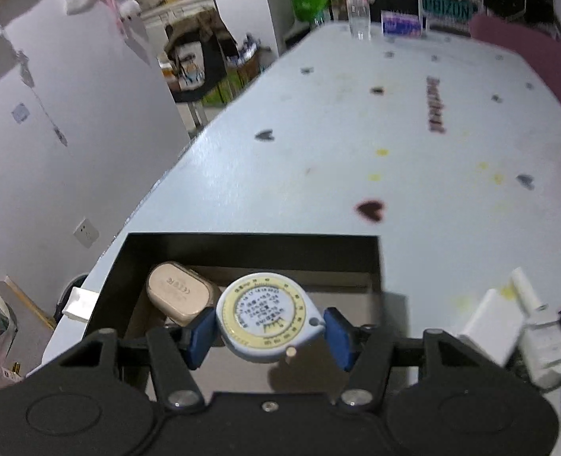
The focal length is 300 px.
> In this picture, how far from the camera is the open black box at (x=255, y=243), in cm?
around 20.6 cm
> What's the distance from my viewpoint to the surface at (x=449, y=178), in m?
around 0.299 m
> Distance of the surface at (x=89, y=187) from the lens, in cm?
around 95.0 cm
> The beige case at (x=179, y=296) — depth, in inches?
around 8.2 in
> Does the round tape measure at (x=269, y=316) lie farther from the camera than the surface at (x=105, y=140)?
no
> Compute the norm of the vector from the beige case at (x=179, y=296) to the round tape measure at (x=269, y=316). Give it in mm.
around 109 mm
